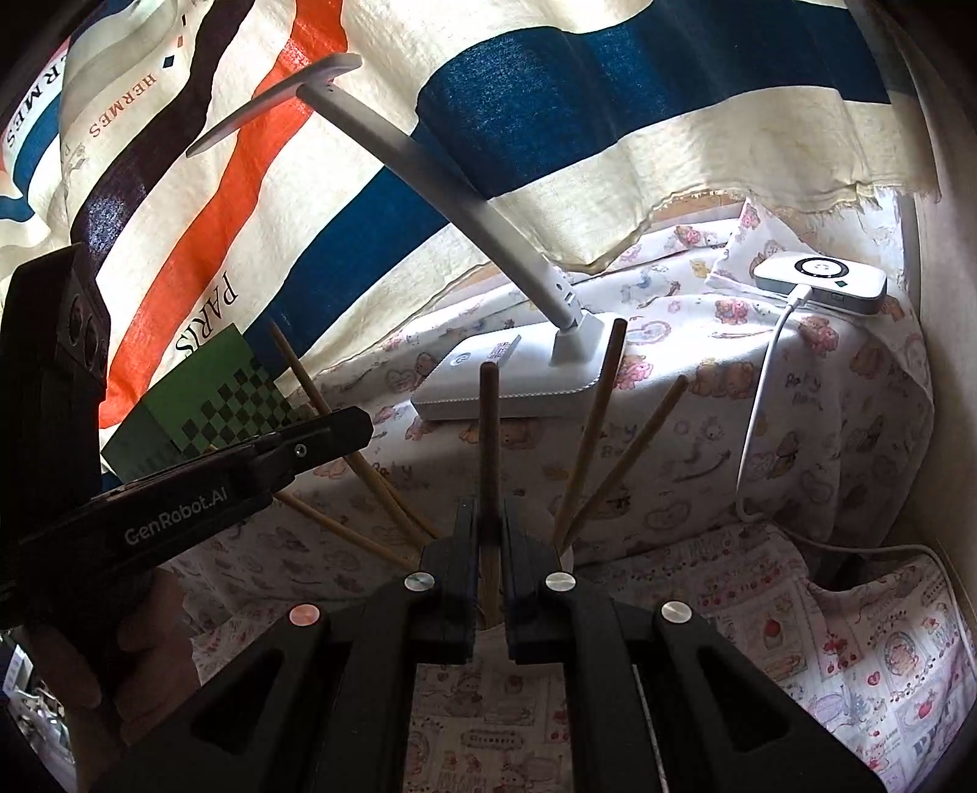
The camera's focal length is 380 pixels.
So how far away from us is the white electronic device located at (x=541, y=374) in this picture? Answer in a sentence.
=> The scene depth at the white electronic device located at (x=541, y=374) is 19.0cm.
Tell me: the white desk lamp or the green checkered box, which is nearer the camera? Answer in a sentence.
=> Depth-wise, of the white desk lamp and the green checkered box, the nearer is the white desk lamp.
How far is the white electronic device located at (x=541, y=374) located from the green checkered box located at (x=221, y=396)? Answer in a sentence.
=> The distance separating the white electronic device located at (x=541, y=374) and the green checkered box located at (x=221, y=396) is roughly 25.9cm.
